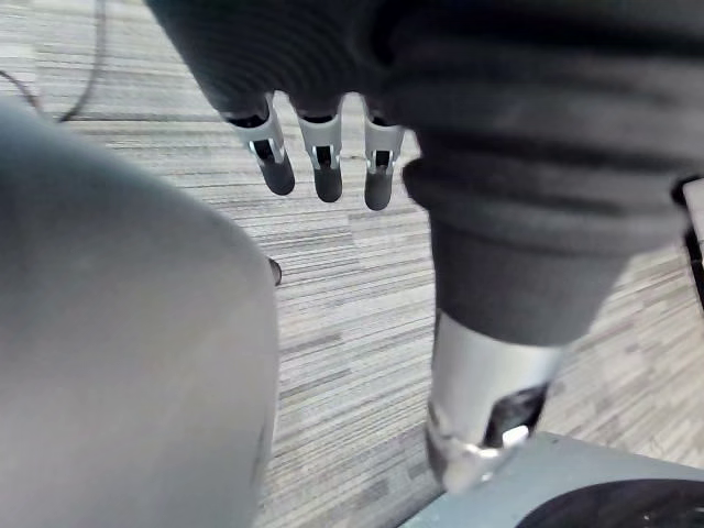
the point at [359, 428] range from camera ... 58.8 cm
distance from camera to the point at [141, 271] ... 10.7 cm
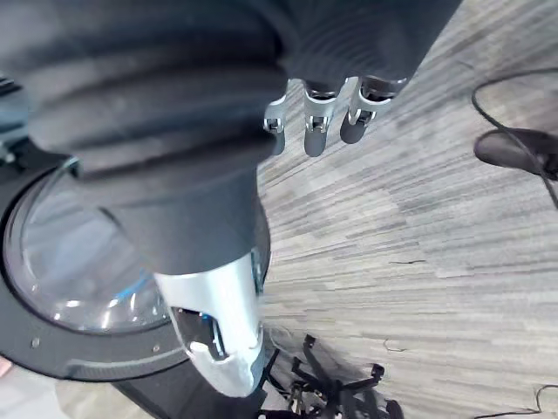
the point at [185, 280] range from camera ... 6.5 cm
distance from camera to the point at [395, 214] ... 69.5 cm
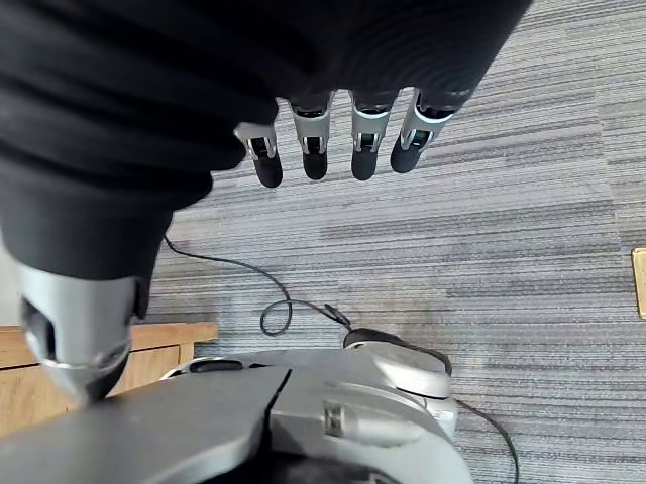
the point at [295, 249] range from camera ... 66.8 cm
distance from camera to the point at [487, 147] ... 58.1 cm
